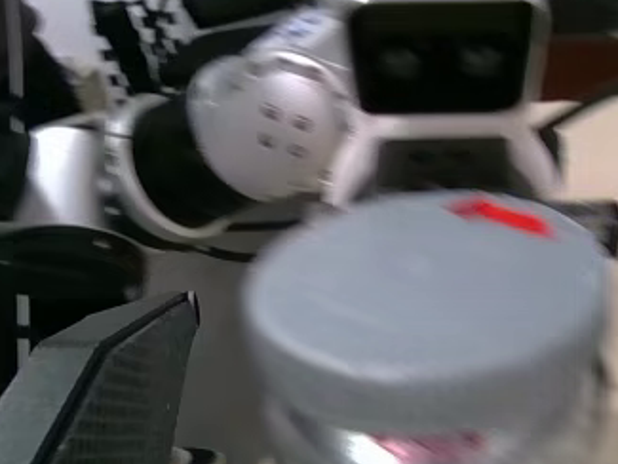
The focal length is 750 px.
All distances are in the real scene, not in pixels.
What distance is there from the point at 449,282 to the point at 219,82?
0.688 ft

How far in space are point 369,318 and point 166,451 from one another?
0.03 metres

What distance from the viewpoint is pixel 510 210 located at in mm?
106

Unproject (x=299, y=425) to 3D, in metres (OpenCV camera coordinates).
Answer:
(-0.001, 0.023, 0.090)

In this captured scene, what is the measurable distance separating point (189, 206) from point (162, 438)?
0.23 metres

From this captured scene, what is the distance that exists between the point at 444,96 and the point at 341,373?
4.24 inches

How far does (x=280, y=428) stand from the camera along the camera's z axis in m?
0.10

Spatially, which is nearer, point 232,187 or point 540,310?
point 540,310

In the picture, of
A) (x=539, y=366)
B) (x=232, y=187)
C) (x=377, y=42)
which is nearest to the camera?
(x=539, y=366)

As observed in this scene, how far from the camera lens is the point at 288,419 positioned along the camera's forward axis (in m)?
0.09

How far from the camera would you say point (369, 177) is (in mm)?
185

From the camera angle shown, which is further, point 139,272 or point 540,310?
point 139,272

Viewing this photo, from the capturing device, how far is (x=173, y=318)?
0.309 ft

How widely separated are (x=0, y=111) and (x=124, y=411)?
28.8 cm

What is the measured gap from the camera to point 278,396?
0.303 ft

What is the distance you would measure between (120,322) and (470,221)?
0.05 m

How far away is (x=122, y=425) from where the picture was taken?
0.08 meters

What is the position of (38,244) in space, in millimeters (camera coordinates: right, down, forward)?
(-111, 5, 324)

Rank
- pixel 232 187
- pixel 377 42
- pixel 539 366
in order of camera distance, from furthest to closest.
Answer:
pixel 232 187 > pixel 377 42 > pixel 539 366

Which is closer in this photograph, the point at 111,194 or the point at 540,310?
the point at 540,310

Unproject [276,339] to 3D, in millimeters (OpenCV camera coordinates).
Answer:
(-4, 12, 89)

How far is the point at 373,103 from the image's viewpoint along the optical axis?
0.18 metres

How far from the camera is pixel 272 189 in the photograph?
29.7 cm
